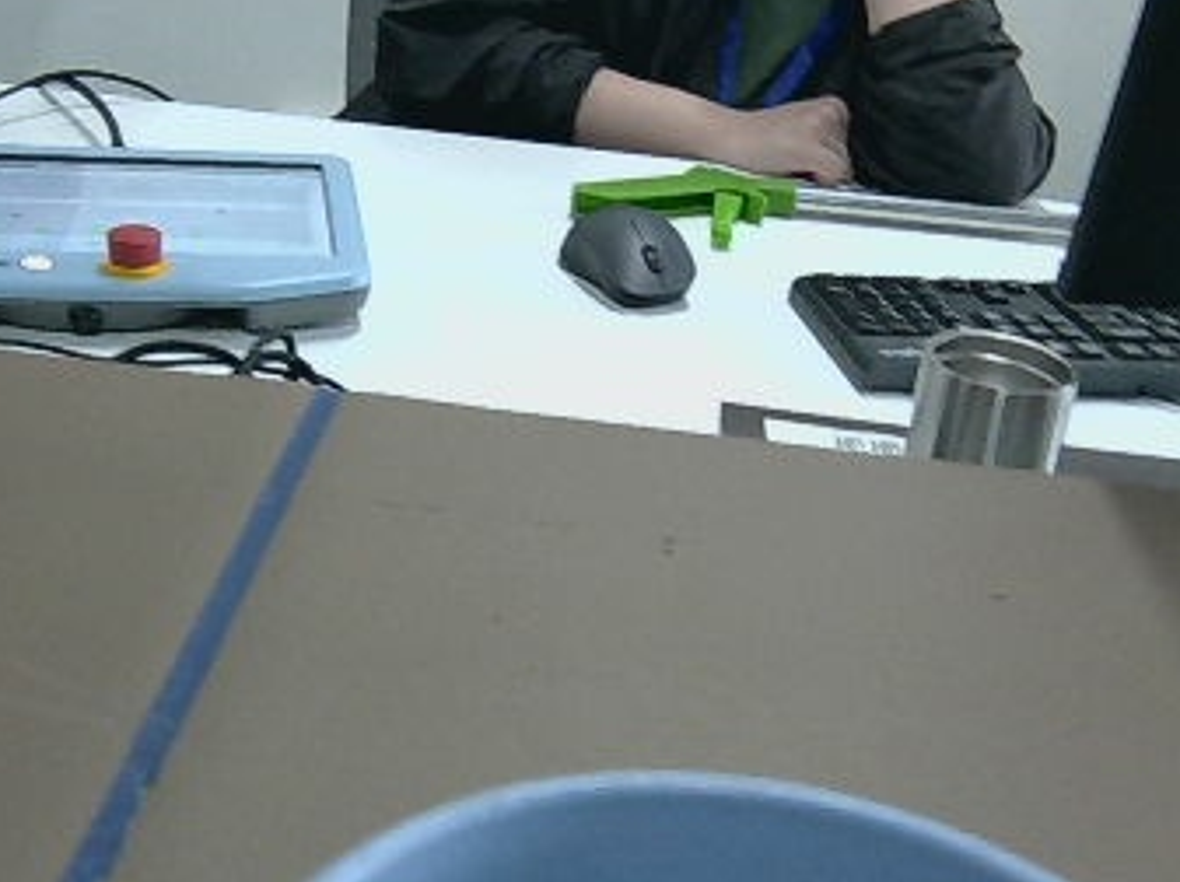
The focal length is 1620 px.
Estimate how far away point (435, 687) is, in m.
0.468
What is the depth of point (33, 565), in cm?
48.4
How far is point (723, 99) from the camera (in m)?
1.198
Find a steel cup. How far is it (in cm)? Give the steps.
Position in the image: (992, 404)
Endpoints: (914, 388), (1070, 411)
Size in the image = sqrt((1070 - 914)**2 + (411 - 388)**2) = 158 px
True size ~ 6.7 cm
Depth = focal length * true size / size in the image = 1620 * 6.7 / 158 = 68.7 cm
